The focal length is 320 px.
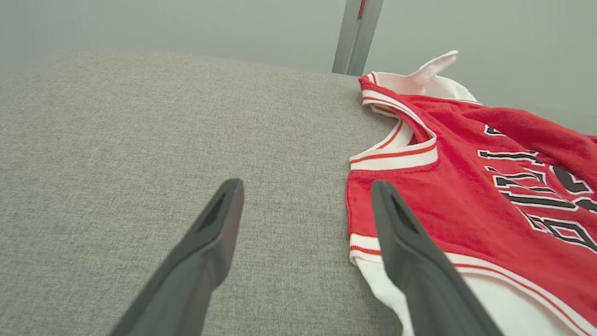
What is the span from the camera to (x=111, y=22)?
0.682 m

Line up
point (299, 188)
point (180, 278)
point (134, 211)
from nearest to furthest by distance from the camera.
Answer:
point (180, 278) → point (134, 211) → point (299, 188)

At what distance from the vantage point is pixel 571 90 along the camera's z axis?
2.761 feet

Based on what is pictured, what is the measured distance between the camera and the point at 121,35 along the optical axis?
0.699 metres

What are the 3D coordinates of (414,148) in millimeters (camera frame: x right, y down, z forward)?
(90, -15, 251)

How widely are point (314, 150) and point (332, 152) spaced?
0.016 metres

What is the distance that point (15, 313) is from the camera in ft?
0.494

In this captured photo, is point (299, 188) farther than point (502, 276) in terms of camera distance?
Yes

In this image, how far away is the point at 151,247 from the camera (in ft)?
0.612

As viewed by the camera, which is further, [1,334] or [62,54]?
[62,54]

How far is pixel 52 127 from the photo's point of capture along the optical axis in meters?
0.259

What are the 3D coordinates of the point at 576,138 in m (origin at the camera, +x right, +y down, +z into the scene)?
(0.271, -0.028, 0.308)

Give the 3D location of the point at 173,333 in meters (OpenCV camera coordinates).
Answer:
(-0.025, 0.032, 0.062)

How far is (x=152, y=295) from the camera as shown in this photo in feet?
0.217

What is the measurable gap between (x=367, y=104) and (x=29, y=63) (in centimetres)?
39.5

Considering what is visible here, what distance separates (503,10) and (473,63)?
0.408ft

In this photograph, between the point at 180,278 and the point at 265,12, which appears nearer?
the point at 180,278

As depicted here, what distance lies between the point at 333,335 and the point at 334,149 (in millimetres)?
157

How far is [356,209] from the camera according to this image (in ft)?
0.730

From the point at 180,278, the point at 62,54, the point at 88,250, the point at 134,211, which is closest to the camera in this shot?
the point at 180,278

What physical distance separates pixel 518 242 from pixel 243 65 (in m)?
0.355

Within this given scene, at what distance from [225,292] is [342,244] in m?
0.079

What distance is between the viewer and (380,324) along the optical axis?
175mm
